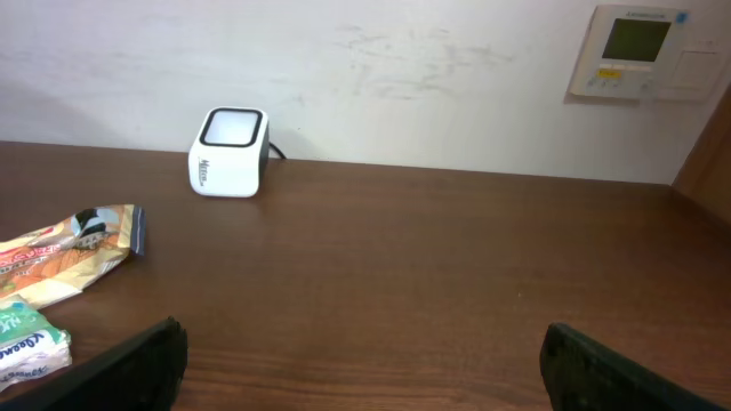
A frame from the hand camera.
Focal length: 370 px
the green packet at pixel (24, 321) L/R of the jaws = left
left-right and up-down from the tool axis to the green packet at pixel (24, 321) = 9.3 inches to the left, 4.4 inches down
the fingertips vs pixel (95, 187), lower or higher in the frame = lower
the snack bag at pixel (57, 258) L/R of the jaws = left
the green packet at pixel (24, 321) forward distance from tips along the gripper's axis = 5.0 inches
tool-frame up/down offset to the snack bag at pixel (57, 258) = 4.3 inches down
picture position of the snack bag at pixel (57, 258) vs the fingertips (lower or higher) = higher
